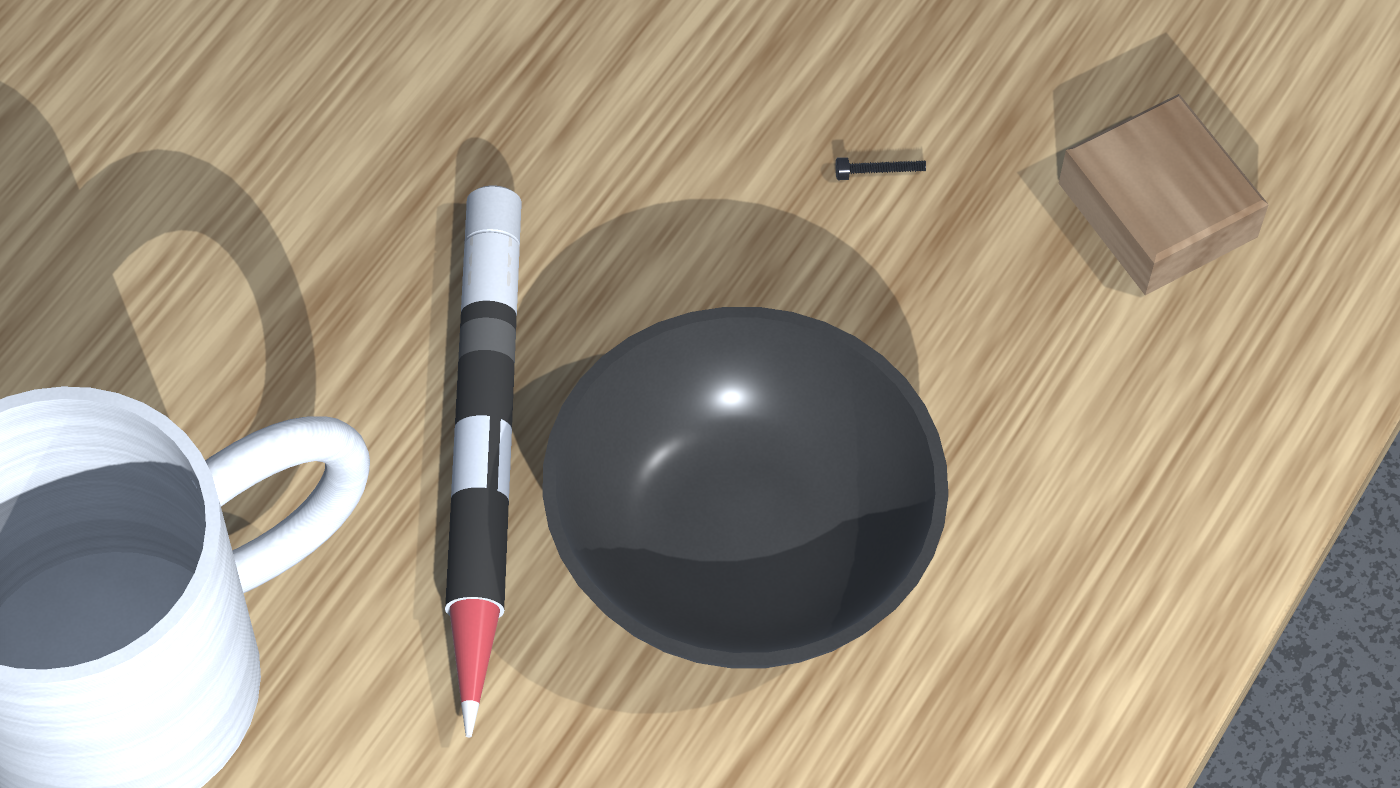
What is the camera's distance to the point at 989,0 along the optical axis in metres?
0.78

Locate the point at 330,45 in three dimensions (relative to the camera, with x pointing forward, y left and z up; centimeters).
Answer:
(77.1, 9.6, 9.0)

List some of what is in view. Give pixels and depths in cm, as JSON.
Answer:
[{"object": "bowl", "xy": [745, 486], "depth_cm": 70.5}, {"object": "marker", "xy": [482, 436], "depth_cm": 69.9}]

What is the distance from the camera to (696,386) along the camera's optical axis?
70.8 cm

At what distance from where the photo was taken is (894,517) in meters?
0.69

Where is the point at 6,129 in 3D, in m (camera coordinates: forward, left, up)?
(0.756, 0.176, 0.067)

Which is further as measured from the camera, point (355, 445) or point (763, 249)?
point (763, 249)

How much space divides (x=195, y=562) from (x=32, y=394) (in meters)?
0.07

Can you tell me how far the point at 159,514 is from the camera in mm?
671

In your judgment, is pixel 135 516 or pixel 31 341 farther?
pixel 31 341

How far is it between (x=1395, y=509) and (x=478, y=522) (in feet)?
2.70

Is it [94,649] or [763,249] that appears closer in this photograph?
[94,649]

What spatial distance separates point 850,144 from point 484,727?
0.18 meters

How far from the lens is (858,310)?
73.4 centimetres

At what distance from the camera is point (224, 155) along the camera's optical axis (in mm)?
754

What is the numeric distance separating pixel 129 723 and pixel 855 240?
226mm

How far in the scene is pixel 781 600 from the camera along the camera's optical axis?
690mm

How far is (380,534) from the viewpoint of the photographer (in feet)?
2.30
